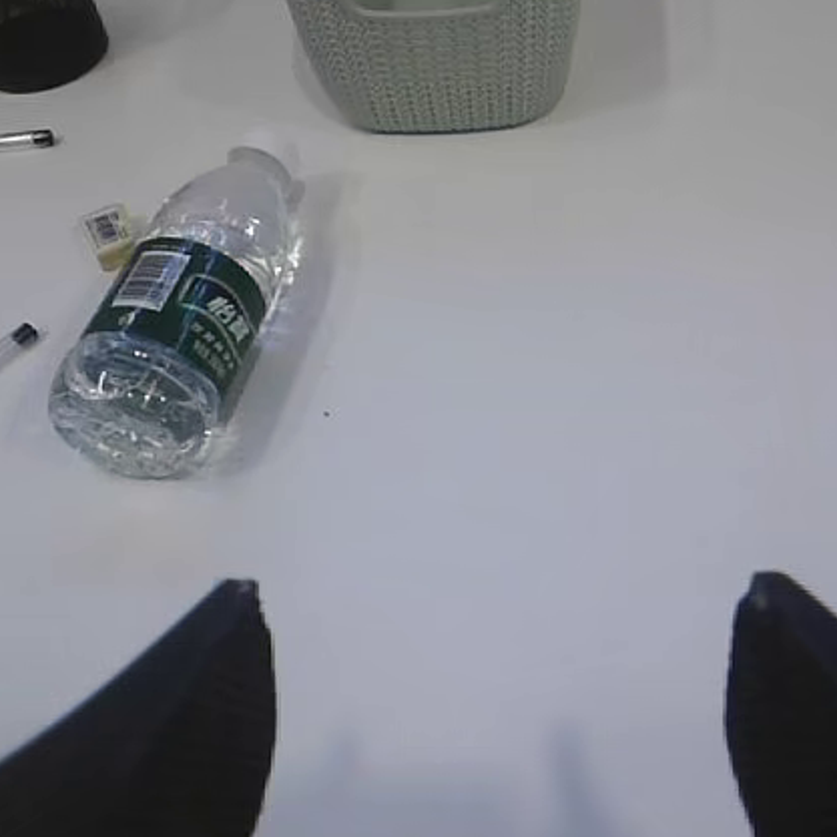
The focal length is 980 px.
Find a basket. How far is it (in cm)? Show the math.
Location: (430, 45)
Endpoints: (300, 44), (573, 44)
Size in pixels = 573 - 300 = 273 px
True size: about 13.8 cm
Distance from the camera = focal length * true size / size in pixels = 980 * 13.8 / 273 = 49.5 cm
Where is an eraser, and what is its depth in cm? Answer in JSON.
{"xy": [109, 227], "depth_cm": 48.3}
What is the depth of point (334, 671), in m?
0.347
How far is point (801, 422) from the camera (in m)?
0.399
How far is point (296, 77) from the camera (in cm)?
57.4
